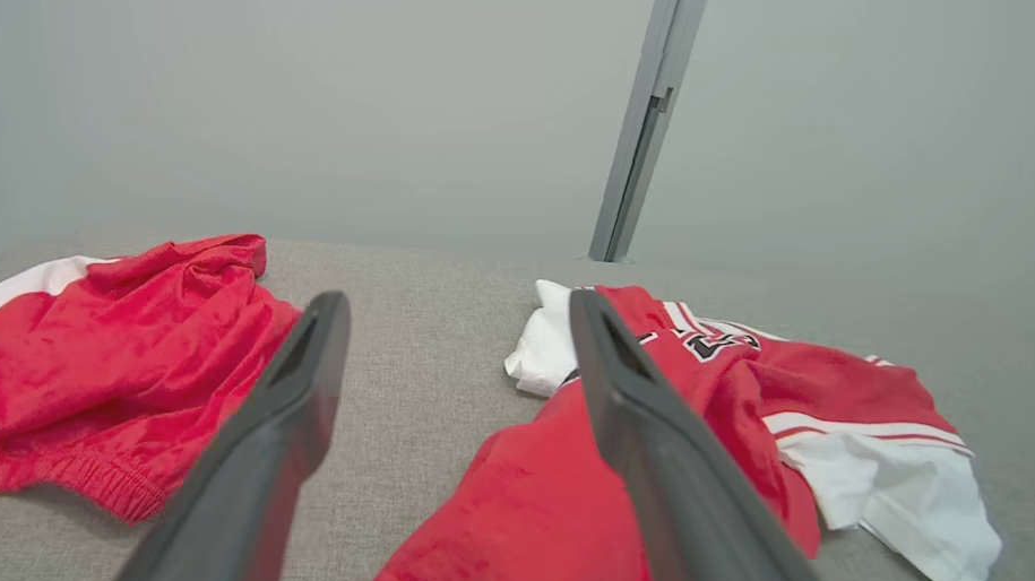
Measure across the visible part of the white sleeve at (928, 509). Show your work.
Real size ≈ 11.2 cm
Endpoints: (800, 435), (999, 551)
Size in pixels = √((999 − 800)² + (551 − 435)²) = 230 px
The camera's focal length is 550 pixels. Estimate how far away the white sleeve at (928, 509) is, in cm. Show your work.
Distance = focal length × real size ÷ size in pixels = 550 × 11.2 ÷ 230 = 26.8 cm
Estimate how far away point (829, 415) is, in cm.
32.2
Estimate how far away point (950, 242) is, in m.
0.916
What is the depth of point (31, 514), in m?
0.231
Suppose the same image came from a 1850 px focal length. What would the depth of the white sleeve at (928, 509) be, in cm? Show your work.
Distance = focal length × real size ÷ size in pixels = 1850 × 11.2 ÷ 230 = 90.1 cm
